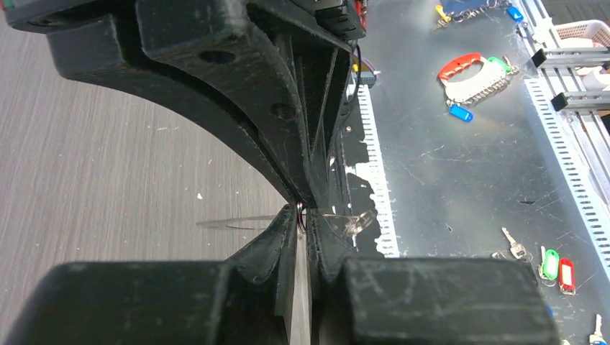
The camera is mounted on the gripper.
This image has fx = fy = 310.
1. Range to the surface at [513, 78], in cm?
It's about 65.1 centimetres away.
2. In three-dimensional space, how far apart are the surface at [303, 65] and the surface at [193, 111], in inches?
That's roughly 2.0 inches.
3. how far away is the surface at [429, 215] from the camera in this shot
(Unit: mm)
524 millimetres, roughly.
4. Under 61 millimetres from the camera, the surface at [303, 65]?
Nope
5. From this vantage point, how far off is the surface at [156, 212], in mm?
Around 507 millimetres.
